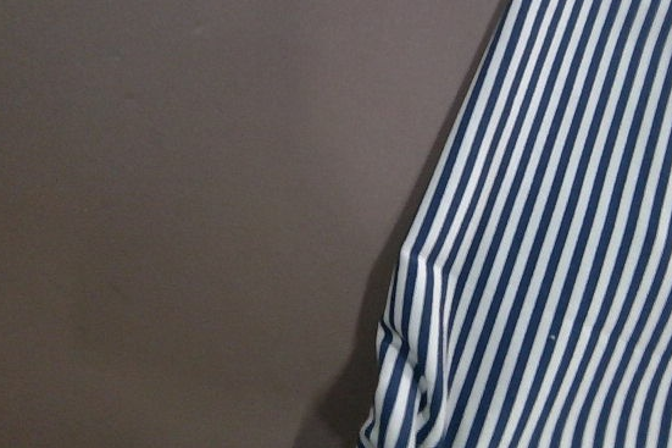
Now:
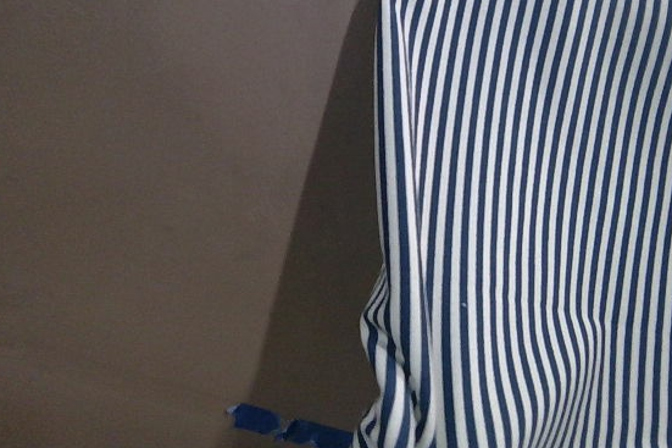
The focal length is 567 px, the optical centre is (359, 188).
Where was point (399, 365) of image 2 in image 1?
moved
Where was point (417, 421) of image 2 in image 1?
moved
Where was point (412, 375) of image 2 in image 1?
moved
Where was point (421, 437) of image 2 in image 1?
moved
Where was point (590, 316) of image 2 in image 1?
out of view
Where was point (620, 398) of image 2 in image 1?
out of view
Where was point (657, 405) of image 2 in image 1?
out of view
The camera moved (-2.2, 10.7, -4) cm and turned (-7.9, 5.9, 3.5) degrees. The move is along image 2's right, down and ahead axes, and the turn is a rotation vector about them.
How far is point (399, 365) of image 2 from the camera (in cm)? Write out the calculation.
In image 1: it moved, so can't triangulate
Estimated depth ≈ 16.8 cm
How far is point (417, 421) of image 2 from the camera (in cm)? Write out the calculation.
In image 1: it moved, so can't triangulate
Estimated depth ≈ 16.7 cm
